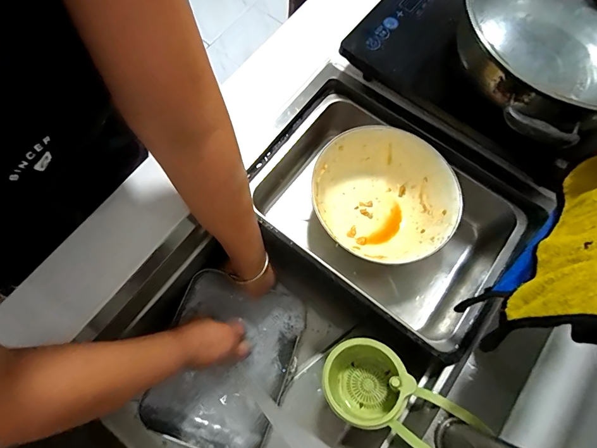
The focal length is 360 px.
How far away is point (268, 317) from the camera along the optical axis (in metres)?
0.577

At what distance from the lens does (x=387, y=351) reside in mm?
474

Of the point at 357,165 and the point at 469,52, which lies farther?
the point at 357,165

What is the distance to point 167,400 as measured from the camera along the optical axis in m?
0.543

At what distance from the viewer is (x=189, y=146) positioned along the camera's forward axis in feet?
1.114

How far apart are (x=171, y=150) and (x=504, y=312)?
0.332 metres

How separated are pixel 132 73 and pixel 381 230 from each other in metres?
0.419

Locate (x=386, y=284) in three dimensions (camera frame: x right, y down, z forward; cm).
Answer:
(13.1, 9.2, 55.9)

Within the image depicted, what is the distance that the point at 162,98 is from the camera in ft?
0.978

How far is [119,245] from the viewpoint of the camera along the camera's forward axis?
0.456m

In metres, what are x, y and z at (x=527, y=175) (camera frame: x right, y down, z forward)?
(0.307, -0.066, 0.515)

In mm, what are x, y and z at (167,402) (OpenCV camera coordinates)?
(-206, 279, 542)

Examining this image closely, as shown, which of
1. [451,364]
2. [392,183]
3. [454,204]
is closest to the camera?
[451,364]

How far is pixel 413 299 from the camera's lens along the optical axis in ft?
1.781

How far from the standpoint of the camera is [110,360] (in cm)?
37.0

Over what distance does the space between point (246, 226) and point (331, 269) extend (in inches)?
4.96

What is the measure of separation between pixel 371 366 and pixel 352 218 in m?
0.220

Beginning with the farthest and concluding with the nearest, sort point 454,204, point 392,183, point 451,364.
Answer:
point 392,183 > point 454,204 > point 451,364

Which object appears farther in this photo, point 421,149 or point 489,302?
point 421,149

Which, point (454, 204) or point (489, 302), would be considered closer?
point (489, 302)

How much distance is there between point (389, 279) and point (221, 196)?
304 mm

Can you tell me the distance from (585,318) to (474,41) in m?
0.328

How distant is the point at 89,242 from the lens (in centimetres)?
44.6
